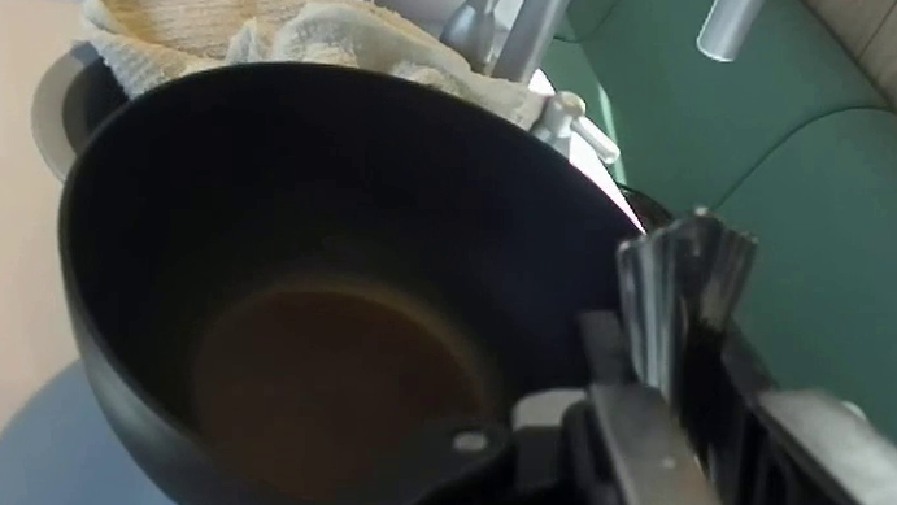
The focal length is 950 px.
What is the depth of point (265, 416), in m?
0.273
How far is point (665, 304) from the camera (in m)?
0.147
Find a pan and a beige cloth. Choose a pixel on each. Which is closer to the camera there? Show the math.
Pan: pixel (340, 244), depth ≈ 31.5 cm
Beige cloth: pixel (166, 34), depth ≈ 42.5 cm
Compare the depths: 31.5 < 42.5
Closer: pan
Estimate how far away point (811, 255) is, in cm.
163.1
